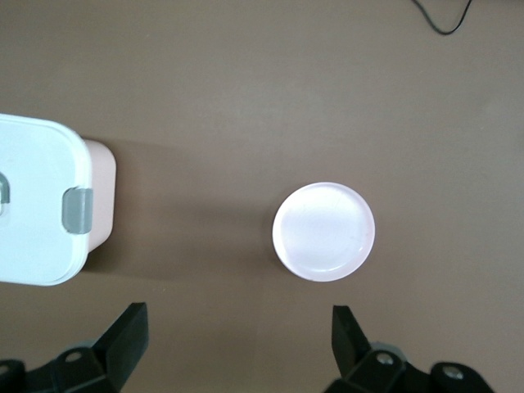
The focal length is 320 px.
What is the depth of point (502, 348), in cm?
62.1
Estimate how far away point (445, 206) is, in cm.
58.8
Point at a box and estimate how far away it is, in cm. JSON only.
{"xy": [36, 212], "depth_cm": 44.6}
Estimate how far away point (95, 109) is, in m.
0.577
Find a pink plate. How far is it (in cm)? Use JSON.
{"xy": [325, 231], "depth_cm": 59.4}
